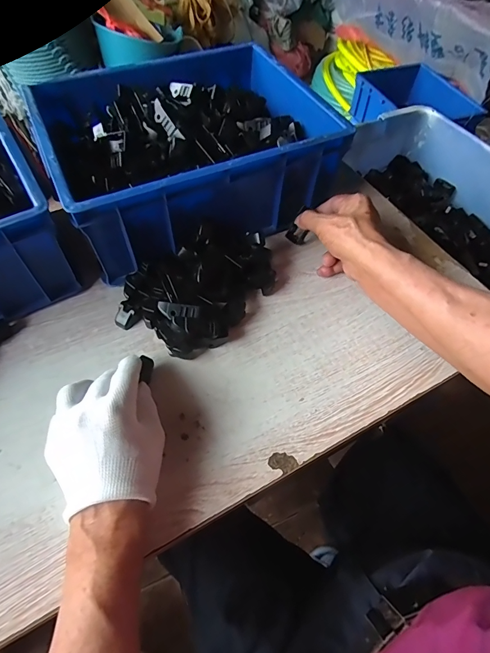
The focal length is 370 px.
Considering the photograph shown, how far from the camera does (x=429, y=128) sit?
83.6 cm

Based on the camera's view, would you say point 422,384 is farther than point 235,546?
No

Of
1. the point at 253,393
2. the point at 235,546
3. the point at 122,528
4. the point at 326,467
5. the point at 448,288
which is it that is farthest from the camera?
the point at 326,467

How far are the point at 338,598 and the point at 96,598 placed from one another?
0.810 ft

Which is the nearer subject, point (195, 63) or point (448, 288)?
point (448, 288)

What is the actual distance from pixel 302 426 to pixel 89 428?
0.199 m

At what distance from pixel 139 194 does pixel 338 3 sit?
1.710 meters

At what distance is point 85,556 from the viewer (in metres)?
0.271

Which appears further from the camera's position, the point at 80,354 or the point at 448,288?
the point at 80,354

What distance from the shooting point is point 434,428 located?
747 millimetres

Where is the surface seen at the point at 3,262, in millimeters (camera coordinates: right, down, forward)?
(-239, -63, 365)

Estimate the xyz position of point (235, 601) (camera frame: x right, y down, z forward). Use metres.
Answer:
(-0.011, 0.318, 0.428)

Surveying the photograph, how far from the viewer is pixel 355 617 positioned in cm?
34.1

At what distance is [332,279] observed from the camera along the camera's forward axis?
474mm

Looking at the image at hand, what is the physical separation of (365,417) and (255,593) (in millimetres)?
244

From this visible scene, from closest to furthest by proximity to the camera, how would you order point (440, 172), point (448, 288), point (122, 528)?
point (122, 528)
point (448, 288)
point (440, 172)

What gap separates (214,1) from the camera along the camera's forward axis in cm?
164.3

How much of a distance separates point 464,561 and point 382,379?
18.2 centimetres

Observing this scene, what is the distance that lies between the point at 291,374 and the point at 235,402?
6.9cm

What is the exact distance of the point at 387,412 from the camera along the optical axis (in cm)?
38.1

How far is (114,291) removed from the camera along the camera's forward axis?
45.5 cm

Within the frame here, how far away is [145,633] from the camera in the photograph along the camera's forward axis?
841 mm

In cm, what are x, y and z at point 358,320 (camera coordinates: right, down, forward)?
(13.6, -0.7, 44.4)
